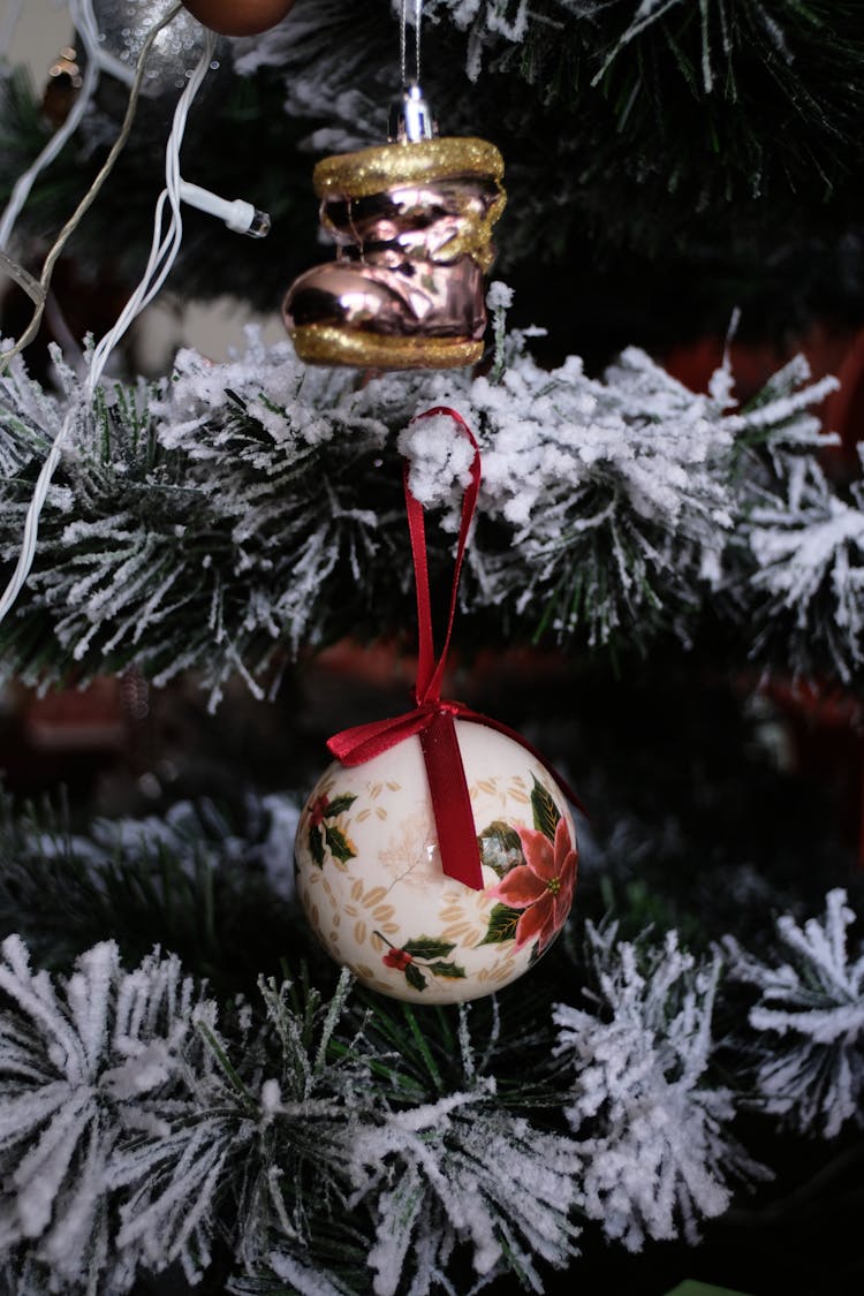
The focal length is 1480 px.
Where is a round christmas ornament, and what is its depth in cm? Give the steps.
Location: (434, 833)
Edges: (434, 999), (439, 408)
Size in the image = sqrt((439 - 434)^2 + (999 - 408)^2) = 591 px
Actual size: about 16.3 cm
Depth = focal length * actual size / size in the image = 1480 * 16.3 / 591 = 40.8 cm
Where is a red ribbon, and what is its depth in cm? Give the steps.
Location: (431, 702)
Edges: (431, 410), (451, 877)
Size in the image = sqrt((451 - 431)^2 + (877 - 410)^2) = 467 px
Actual size: about 12.9 cm
Depth = focal length * actual size / size in the image = 1480 * 12.9 / 467 = 40.9 cm
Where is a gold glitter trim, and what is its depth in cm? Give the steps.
Location: (381, 349)
Edges: (292, 341), (482, 355)
Size in the image = sqrt((482 - 292)^2 + (355 - 341)^2) = 191 px
Actual size: about 4.5 cm
Depth = focal length * actual size / size in the image = 1480 * 4.5 / 191 = 34.9 cm
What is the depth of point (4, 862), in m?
0.546
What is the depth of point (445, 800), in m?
0.401
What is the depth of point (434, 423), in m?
0.403
